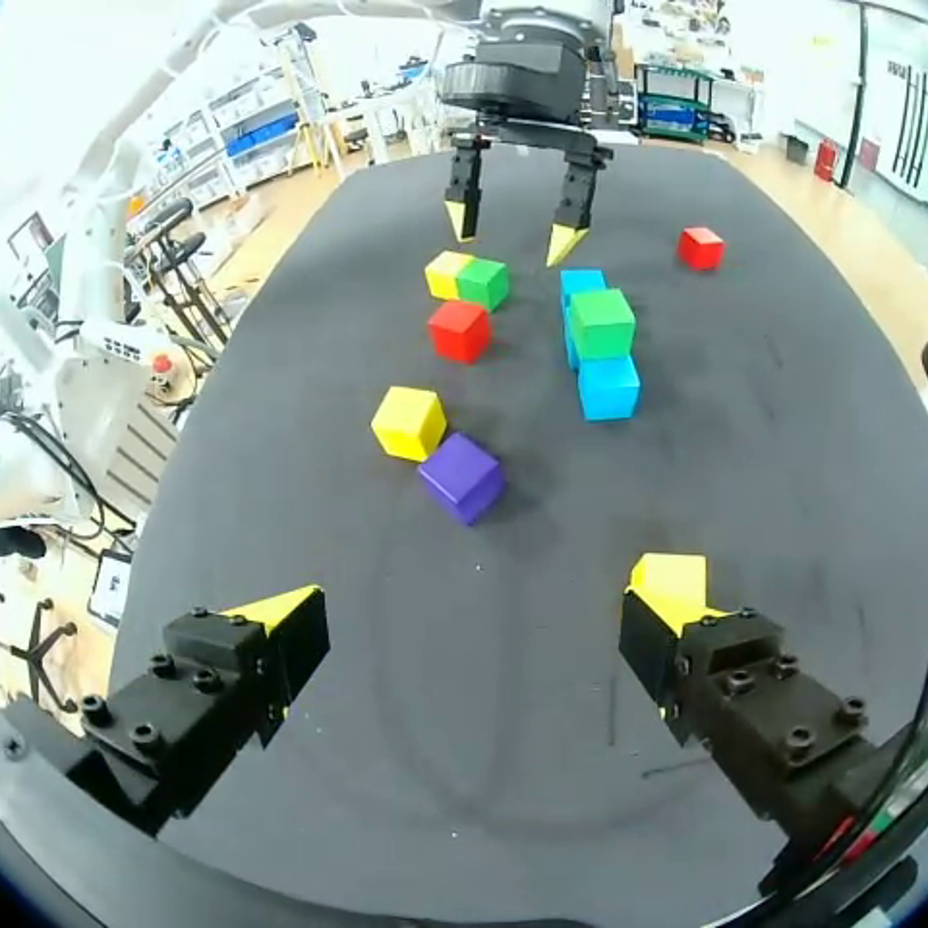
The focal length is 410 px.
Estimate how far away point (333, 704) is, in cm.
16.8
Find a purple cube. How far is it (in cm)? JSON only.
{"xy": [461, 472], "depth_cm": 19.7}
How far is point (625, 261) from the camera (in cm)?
32.8
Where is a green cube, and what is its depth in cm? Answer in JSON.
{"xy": [602, 319], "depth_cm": 20.4}
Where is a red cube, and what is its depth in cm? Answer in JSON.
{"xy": [461, 329], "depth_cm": 25.6}
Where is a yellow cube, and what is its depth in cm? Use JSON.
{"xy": [408, 424], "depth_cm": 21.7}
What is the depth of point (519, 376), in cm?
26.7
